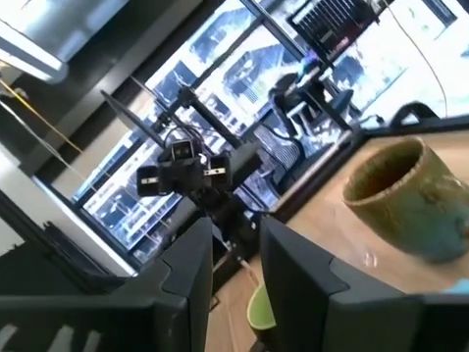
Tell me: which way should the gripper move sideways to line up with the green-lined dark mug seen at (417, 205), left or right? right
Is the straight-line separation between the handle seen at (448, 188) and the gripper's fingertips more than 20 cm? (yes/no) yes
